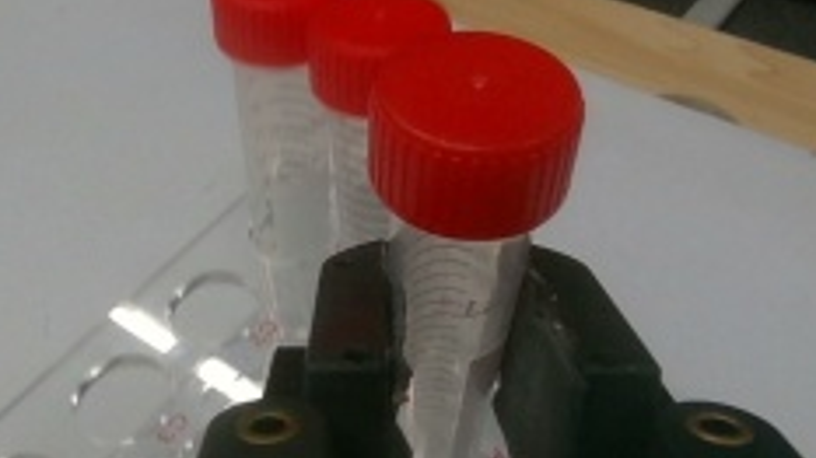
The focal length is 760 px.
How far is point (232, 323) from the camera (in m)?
0.231
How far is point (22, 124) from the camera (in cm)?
29.5
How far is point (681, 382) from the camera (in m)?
0.216
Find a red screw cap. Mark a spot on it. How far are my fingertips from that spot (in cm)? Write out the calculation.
Where the fingertips would meet: at (433, 312), depth: about 11.2 cm
Red screw cap: at (474, 99), depth: about 6.0 cm
Forward = object depth - fingertip depth = 6.0 - 11.2 = -5.2 cm
Right of the fingertips: about -0.1 cm
Down from the fingertips: about -2.0 cm
Straight-line distance = sqrt(forward^2 + right^2 + down^2) = sqrt((-5.2)^2 + (-0.1)^2 + (-2.0)^2) = 5.6 cm
